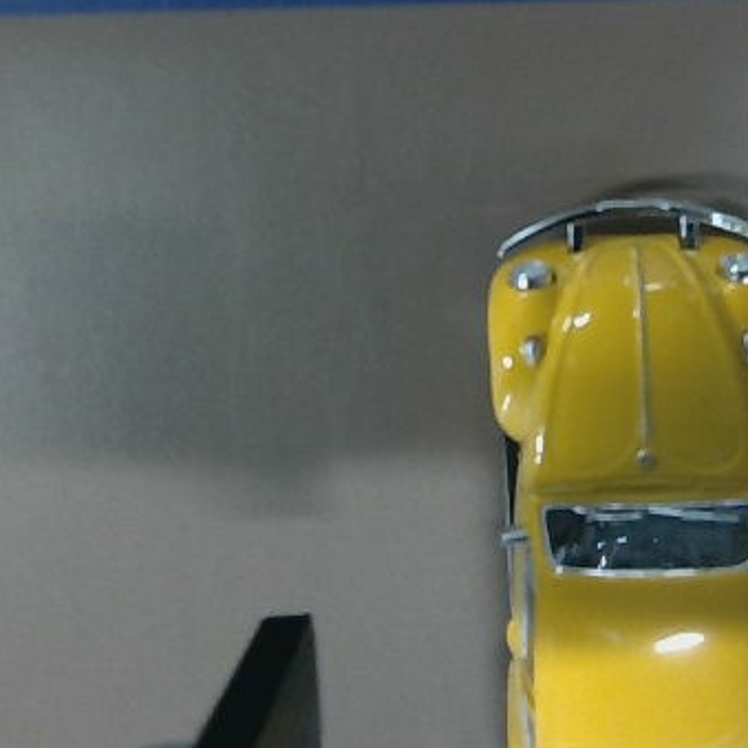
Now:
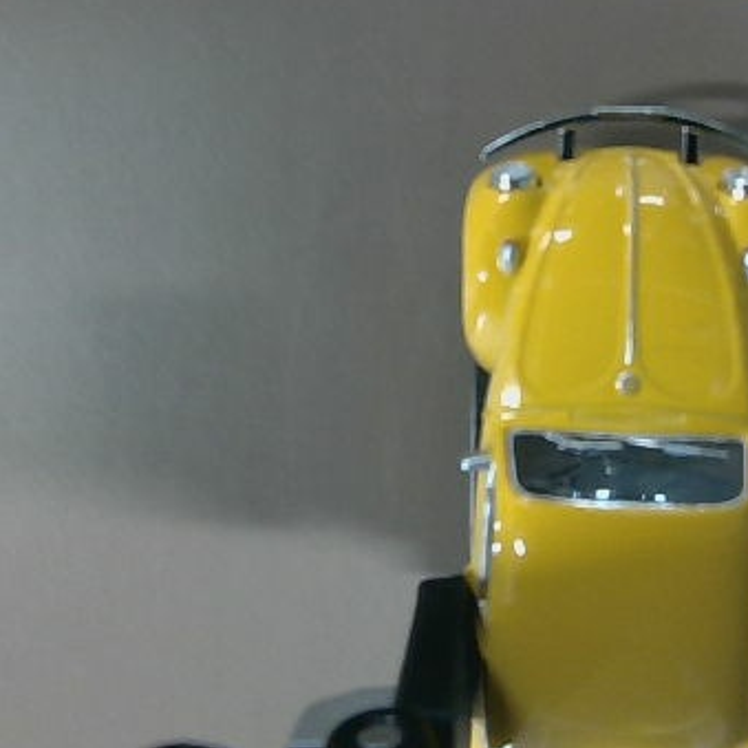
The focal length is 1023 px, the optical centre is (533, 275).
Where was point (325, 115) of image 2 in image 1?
[247, 156]
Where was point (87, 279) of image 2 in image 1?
[36, 329]
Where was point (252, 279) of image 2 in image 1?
[194, 316]
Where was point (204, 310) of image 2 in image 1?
[151, 349]
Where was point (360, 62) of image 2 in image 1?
[275, 103]
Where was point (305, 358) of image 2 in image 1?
[252, 386]
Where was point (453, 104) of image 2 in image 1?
[368, 135]
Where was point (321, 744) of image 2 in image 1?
on the gripper
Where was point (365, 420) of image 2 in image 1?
[315, 439]
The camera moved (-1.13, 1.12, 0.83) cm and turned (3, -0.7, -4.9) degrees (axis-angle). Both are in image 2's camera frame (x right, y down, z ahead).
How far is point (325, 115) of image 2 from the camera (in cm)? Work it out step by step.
Same point in image 1: (247, 156)
Lens distortion: small
Without the rotation = (247, 156) rotated by (-3, 0.7, 4.9) degrees = (271, 187)
Shift in y = 187 − 115 = 72 px
Pixels from centre = 187 − 275 = -88 px
Depth = (focal length × move down − pixels from centre × move ahead) / shift = (1023 × 1.12 − (-88) × 0.83) / 72 = (1145.76 − (-73.04)) / 72 = 1218.8 / 72 = 16.9 cm
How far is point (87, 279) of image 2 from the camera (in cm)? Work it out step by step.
Same point in image 1: (36, 329)
Lens distortion: small
Without the rotation = (36, 329) rotated by (-3, 0.7, 4.9) degrees = (45, 340)
Shift in y = 340 − 279 = 61 px
Pixels from centre = 340 − 275 = 65 px
Depth = (focal length × move down − pixels from centre × move ahead) / shift = (1023 × 1.12 − 65 × 0.83) / 61 = (1145.76 − 53.95) / 61 = 1091.81 / 61 = 17.9 cm
